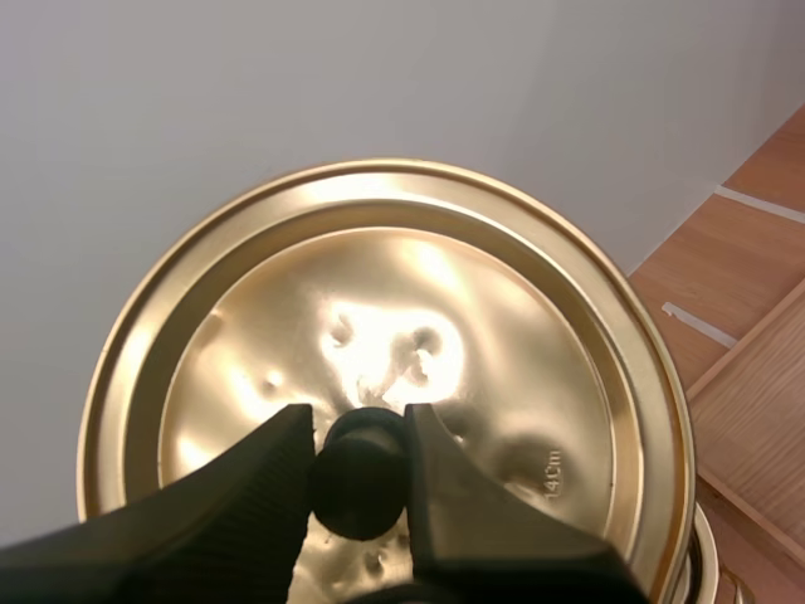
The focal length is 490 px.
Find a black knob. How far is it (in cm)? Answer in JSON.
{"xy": [359, 468], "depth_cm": 10.7}
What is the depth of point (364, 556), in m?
0.14
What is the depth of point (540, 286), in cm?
13.8
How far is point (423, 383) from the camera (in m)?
0.14
